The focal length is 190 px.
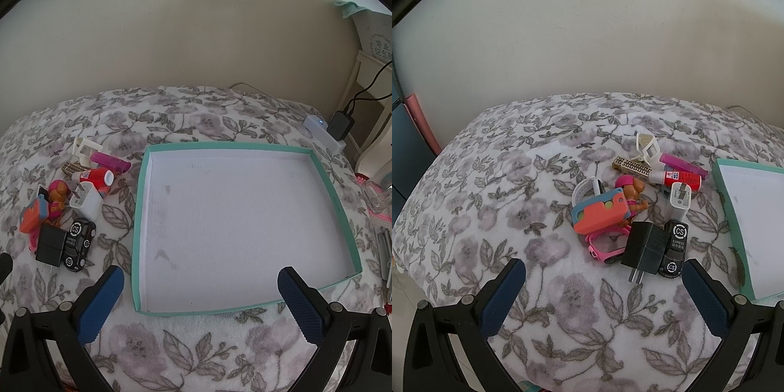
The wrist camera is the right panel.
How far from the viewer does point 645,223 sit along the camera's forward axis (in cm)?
19.3

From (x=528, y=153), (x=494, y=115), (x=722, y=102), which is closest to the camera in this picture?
(x=528, y=153)

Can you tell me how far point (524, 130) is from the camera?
46.5cm

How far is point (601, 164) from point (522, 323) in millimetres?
280

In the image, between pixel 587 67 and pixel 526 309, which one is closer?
pixel 526 309

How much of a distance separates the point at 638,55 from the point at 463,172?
59.7 cm

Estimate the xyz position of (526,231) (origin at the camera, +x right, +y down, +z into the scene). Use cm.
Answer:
(-9.2, 5.3, 26.4)

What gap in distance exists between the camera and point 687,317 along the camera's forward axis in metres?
0.154

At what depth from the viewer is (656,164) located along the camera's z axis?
0.306 m

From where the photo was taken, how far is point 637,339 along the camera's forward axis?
153 mm

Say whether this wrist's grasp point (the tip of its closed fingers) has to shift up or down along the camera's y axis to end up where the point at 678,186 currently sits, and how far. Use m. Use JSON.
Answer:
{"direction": "up", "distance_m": 0.056}

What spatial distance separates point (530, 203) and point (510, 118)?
402 mm

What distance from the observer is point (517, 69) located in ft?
1.861

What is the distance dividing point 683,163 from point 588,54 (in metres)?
0.488

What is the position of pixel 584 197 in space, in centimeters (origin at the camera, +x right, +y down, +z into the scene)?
(-0.5, 0.3, 28.7)

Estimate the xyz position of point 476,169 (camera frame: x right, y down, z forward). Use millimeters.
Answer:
(-278, -68, 397)

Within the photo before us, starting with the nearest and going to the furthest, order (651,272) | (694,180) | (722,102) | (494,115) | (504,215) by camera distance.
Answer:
1. (651,272)
2. (694,180)
3. (504,215)
4. (722,102)
5. (494,115)

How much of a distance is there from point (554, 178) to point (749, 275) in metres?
0.329

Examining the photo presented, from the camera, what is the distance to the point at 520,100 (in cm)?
64.7

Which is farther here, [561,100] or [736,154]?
[561,100]

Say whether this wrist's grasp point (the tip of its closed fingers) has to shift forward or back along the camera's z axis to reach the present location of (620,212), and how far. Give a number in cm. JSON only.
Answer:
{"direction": "forward", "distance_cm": 7.9}

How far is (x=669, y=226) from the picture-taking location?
21.0 cm

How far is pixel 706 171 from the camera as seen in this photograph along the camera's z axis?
9.60 inches

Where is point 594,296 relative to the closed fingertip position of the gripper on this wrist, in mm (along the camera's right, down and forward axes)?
(-4, 74, 65)

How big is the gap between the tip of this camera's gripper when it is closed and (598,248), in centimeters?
10.7

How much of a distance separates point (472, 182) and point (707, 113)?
63.4cm

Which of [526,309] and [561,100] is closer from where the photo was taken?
[526,309]
